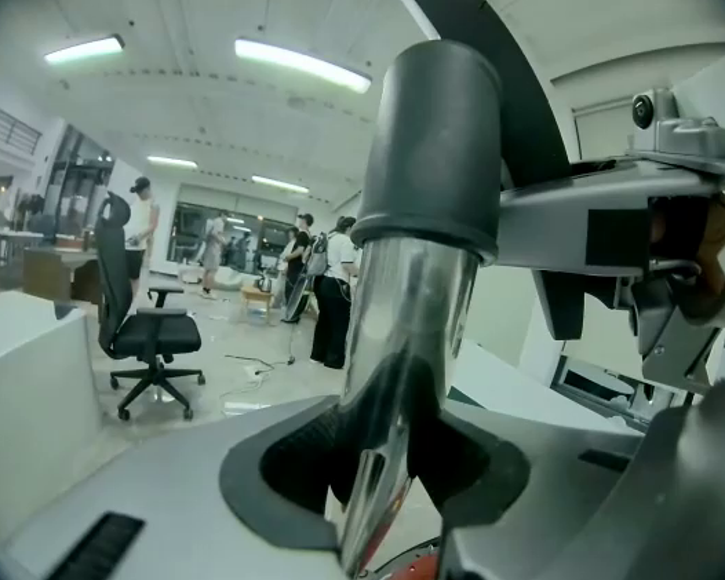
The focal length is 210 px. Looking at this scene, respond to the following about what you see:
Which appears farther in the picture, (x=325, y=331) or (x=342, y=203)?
(x=342, y=203)

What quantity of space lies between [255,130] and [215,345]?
3260 millimetres

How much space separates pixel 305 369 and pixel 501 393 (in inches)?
62.24

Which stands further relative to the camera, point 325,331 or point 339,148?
point 339,148

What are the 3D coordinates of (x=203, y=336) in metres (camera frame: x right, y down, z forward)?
(-1.720, 0.497, 1.927)

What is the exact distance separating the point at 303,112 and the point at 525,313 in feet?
9.89

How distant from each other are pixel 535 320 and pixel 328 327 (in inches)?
68.64

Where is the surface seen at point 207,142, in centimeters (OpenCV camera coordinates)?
(-301.7, -284.9, 303.0)

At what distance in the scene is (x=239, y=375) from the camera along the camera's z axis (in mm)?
1458

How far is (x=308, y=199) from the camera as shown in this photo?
4.68 metres

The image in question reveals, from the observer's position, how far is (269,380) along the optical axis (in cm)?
151.1

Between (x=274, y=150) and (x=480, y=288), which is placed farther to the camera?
(x=274, y=150)

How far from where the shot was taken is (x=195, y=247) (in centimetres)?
418.9

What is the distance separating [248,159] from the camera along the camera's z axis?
3581mm

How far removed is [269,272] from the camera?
4681 mm

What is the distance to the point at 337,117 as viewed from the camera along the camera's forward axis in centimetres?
216.6

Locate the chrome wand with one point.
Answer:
(396, 357)

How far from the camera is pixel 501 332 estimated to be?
1.44 m
